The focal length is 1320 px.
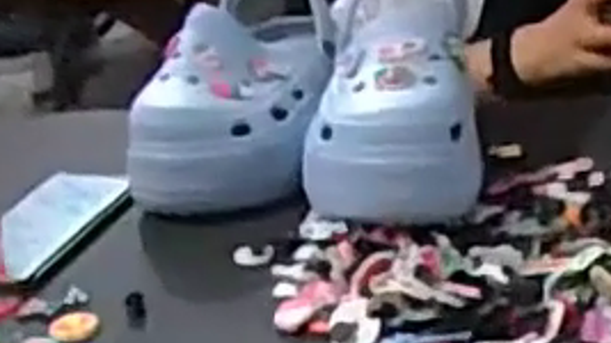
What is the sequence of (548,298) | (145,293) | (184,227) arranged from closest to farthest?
(548,298) < (145,293) < (184,227)

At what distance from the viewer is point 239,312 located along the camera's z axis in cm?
76.0

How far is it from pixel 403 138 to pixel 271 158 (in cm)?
10.7

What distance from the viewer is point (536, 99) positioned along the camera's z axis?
110.7cm

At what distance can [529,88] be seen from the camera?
3.656 ft

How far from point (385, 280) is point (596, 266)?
4.53 inches

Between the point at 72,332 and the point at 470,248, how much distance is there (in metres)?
0.24

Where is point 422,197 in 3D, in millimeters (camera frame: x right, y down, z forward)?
(72, 16, 809)

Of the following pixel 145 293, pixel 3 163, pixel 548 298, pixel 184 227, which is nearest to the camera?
pixel 548 298

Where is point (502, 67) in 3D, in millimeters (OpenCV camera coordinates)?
(169, -89, 1132)

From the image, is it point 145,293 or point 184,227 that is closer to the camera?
point 145,293

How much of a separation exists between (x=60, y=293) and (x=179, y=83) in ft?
0.57

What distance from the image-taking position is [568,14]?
1.04 m

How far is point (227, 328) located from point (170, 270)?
0.271 ft

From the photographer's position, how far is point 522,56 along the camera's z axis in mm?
1109

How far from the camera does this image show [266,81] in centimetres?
90.6

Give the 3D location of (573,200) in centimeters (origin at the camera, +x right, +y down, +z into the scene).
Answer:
(16.8, 1.8, 82.6)

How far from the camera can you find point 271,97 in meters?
0.90

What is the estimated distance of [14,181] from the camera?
119.9 centimetres

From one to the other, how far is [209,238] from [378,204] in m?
0.12

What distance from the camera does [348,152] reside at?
31.63 inches

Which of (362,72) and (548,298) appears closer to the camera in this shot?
(548,298)
